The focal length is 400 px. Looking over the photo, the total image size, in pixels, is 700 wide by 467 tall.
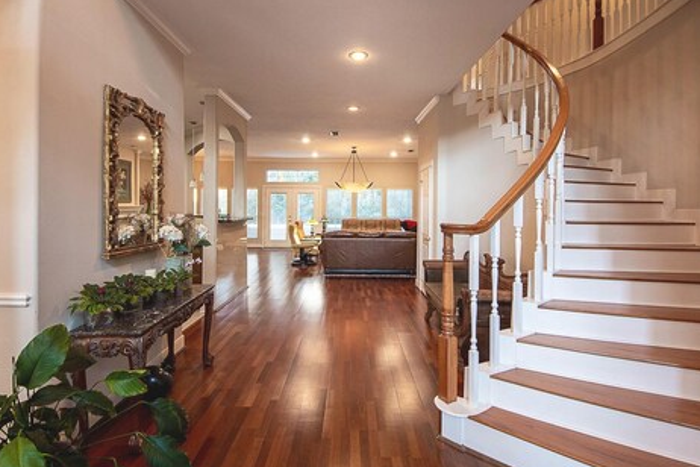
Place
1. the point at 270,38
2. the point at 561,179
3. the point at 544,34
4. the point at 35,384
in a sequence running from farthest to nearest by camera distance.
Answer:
the point at 544,34 → the point at 270,38 → the point at 561,179 → the point at 35,384

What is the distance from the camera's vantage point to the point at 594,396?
1998 millimetres

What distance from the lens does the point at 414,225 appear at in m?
9.38

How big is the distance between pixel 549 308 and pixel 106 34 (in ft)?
10.2

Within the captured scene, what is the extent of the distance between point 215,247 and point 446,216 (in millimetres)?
2915

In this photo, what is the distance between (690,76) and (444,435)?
317cm

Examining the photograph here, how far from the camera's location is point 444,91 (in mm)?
4800

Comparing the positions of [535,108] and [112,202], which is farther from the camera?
[535,108]

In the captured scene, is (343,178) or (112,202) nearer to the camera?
(112,202)

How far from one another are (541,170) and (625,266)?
1.02 meters

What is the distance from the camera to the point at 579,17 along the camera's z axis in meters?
4.18

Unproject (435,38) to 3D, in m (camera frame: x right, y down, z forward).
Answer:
(0.70, -1.60, 3.15)

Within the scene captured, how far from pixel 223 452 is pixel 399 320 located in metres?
2.67

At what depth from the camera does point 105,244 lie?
2.44m

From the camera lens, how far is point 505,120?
14.6 ft

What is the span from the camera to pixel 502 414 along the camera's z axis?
2.18 meters

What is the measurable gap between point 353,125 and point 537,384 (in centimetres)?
557

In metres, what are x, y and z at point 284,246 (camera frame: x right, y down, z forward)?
(-2.00, 0.34, 12.45)

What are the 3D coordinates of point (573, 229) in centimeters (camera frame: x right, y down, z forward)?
(164, -4, 293)

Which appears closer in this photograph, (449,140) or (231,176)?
(449,140)

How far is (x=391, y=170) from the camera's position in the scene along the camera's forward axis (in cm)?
1248

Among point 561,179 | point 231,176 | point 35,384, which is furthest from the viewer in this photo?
point 231,176

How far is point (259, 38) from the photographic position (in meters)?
3.18
